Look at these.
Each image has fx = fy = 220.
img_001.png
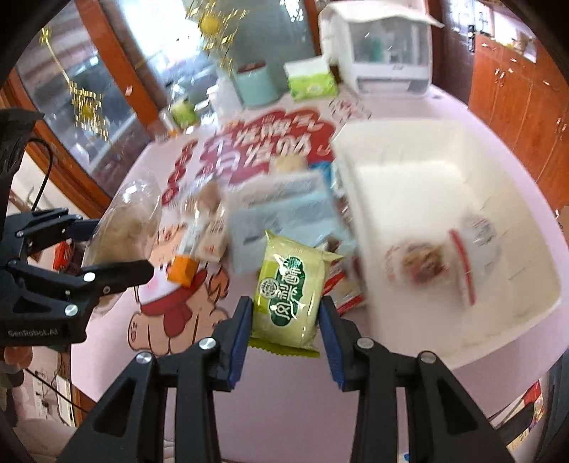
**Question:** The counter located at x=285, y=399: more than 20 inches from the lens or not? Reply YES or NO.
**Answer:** NO

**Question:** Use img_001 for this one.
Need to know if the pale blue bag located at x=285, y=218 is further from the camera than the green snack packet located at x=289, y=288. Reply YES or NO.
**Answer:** YES

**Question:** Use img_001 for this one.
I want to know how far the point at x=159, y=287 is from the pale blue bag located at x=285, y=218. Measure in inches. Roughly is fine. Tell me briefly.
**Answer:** approx 9 inches

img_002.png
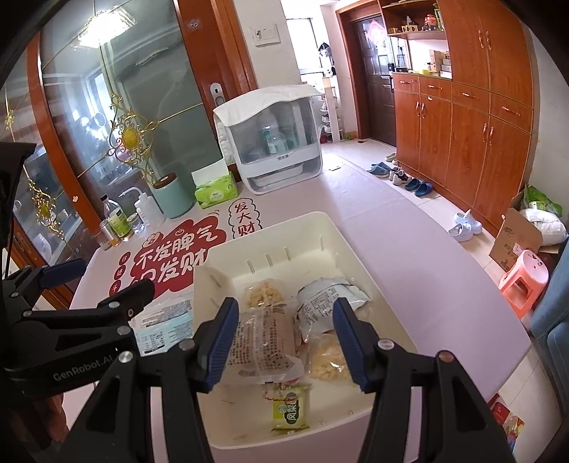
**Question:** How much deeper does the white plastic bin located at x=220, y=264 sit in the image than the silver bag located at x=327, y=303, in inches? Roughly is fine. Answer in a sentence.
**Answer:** The white plastic bin located at x=220, y=264 sits 4 inches further back.

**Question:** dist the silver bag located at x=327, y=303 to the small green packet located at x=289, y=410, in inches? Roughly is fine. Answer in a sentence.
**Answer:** I'd say 6 inches.

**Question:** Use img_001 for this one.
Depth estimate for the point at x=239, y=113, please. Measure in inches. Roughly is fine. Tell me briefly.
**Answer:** Estimated at 23 inches.

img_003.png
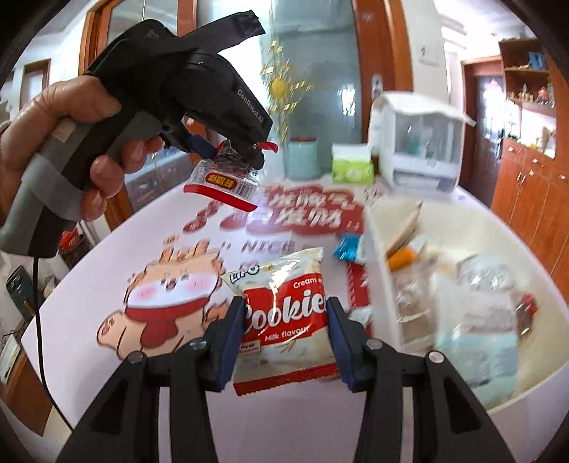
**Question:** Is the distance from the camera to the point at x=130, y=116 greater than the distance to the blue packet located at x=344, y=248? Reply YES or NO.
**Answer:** NO

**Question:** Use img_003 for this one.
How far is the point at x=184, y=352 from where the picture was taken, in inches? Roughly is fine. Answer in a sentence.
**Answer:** I'd estimate 3 inches.

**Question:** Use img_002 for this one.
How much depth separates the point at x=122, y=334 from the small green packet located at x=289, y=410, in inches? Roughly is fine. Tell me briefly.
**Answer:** About 5 inches.

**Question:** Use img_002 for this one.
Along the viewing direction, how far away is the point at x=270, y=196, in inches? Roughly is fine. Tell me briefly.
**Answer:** Somewhere near 25 inches.

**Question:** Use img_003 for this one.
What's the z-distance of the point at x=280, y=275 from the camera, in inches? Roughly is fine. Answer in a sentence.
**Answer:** That's 5 inches.

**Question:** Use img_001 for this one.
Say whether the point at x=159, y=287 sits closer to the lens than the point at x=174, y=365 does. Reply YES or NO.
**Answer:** NO

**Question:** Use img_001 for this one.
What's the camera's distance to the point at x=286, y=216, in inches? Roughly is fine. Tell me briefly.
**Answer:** Somewhere near 10 inches.

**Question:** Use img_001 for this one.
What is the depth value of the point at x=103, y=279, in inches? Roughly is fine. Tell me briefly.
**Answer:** Roughly 3 inches.

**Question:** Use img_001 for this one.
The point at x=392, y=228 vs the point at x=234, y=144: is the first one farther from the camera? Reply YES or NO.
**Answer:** NO

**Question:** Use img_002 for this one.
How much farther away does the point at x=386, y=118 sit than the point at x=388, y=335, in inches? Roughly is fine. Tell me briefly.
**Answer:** By about 86 inches.

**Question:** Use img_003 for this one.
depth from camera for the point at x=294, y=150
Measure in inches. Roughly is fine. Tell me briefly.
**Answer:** Roughly 25 inches from the viewpoint.

